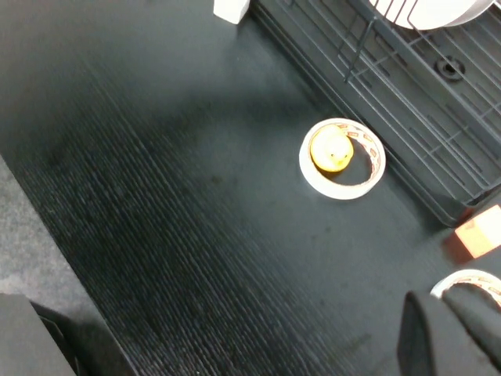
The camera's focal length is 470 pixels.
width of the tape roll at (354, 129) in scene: 9.1 cm
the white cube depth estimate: 58.3 cm
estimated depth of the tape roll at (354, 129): 53.6 cm
